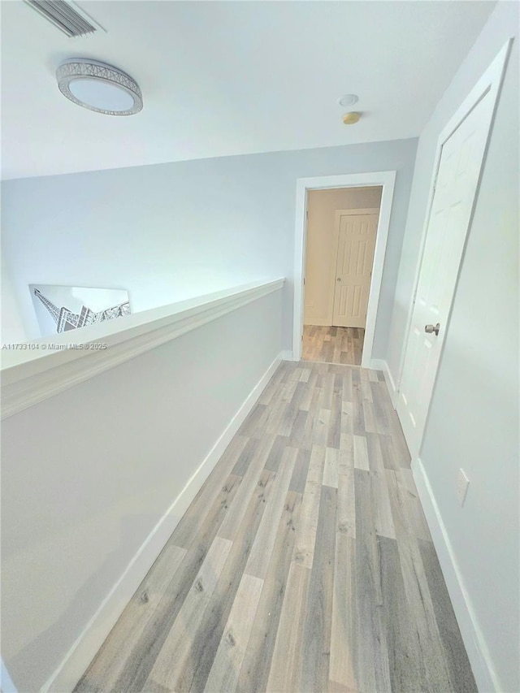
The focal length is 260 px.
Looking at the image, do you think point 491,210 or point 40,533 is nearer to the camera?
point 40,533

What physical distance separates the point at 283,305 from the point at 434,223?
1.66 m

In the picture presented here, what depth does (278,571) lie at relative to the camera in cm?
114

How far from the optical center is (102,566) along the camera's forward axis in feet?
3.01

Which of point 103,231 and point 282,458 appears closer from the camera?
point 282,458

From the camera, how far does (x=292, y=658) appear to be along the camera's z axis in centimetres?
89

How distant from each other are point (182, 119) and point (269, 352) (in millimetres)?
2147

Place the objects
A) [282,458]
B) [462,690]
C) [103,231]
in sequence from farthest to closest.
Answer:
[103,231]
[282,458]
[462,690]

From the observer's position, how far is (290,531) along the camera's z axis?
51.3 inches

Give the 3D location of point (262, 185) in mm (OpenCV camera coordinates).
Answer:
(30, -1720, 2803)

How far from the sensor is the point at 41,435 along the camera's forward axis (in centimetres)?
67

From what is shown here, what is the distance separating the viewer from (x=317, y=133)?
228cm

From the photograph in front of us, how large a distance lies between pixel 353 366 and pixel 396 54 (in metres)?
2.57

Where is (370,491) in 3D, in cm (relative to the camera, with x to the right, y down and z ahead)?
(64, 85, 154)

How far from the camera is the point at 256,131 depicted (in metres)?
2.23

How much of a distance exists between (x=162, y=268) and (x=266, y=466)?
2.84m

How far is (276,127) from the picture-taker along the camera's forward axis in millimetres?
2178

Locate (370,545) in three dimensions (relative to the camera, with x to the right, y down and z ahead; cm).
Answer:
(52, 94, 124)

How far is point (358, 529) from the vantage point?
4.32 ft

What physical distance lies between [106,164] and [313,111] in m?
2.47

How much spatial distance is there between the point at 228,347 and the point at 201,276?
184cm

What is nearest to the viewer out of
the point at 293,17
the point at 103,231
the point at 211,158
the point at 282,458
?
the point at 293,17
